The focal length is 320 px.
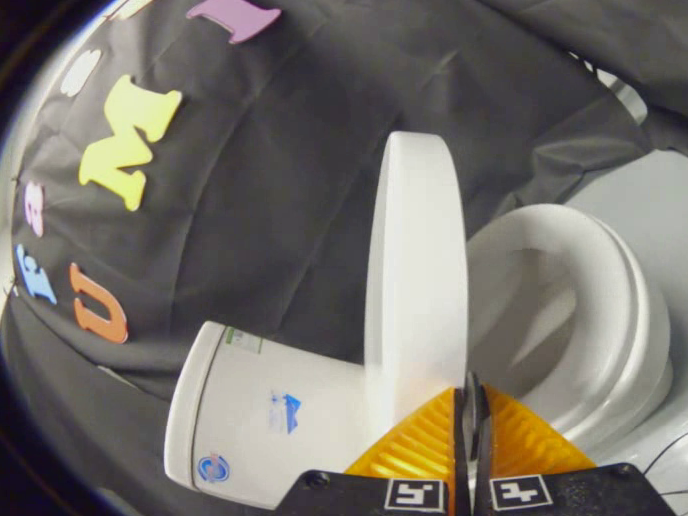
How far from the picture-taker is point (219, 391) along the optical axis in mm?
443

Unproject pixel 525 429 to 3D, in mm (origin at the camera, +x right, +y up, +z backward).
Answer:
(57, -71, -84)

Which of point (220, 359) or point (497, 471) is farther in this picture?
point (220, 359)

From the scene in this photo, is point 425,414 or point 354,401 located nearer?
point 425,414

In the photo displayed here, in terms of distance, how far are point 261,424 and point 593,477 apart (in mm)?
470

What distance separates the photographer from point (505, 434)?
86mm

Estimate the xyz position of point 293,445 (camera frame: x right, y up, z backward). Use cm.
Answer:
(-10.5, -30.3, -39.5)

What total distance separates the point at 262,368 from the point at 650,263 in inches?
29.02

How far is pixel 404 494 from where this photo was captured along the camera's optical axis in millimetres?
61

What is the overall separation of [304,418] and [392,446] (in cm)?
41.6

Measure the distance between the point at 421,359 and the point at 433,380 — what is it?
1.3 cm

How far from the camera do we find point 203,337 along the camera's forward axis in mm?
531

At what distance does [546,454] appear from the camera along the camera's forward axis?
0.068m

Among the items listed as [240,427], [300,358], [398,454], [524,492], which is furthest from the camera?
[300,358]

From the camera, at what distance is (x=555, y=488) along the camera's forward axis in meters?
0.047

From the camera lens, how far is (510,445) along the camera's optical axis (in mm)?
79

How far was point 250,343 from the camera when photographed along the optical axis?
56.2cm

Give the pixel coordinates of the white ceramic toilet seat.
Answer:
[577, 318]
